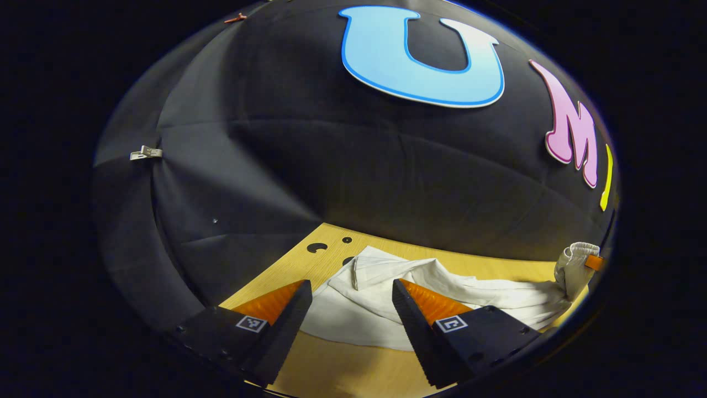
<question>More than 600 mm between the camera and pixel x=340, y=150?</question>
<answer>no</answer>
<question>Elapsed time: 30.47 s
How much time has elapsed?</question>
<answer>30.47 s</answer>
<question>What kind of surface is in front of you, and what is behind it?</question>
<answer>It is a light wood-coloured tabletop with a black fabric backdrop behind it.</answer>
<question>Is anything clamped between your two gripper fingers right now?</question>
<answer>No, nothing appears clamped.</answer>
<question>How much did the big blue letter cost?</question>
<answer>I can't tell from the photo.</answer>
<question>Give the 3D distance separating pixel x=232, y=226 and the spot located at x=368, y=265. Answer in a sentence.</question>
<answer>I'd say 373 mm.</answer>
